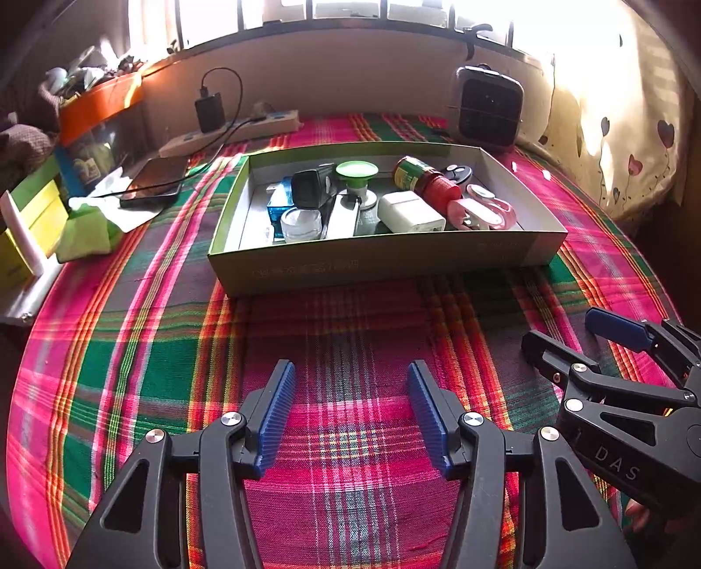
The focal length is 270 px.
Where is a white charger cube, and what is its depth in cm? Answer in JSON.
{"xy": [402, 212], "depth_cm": 17.2}
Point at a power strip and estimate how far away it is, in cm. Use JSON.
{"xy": [278, 123], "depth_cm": 35.5}
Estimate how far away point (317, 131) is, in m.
0.365
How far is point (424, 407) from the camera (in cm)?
8.8
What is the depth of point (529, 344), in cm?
12.4
